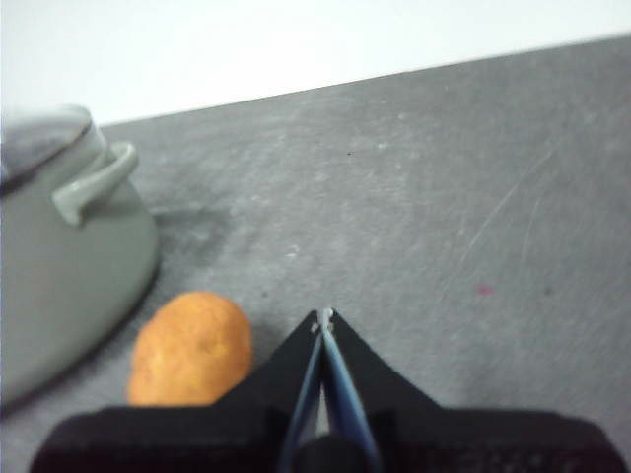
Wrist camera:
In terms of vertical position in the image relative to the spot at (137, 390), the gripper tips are further up.
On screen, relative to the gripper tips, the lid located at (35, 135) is higher.
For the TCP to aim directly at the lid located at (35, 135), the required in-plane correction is 9.8 inches left and 0.5 inches up.
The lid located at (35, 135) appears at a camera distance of 15.3 inches.
